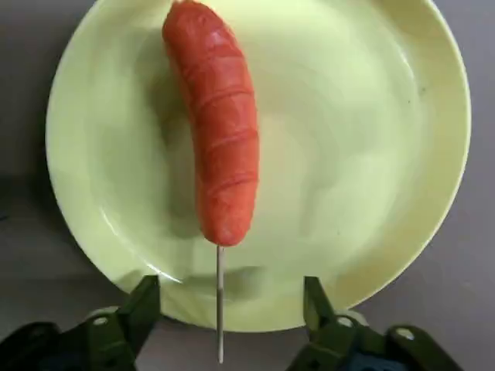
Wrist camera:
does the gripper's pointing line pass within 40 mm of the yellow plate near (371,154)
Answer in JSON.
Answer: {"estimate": false}
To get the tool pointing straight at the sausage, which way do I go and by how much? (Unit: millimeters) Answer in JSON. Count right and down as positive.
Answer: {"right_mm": -3, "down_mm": -80}
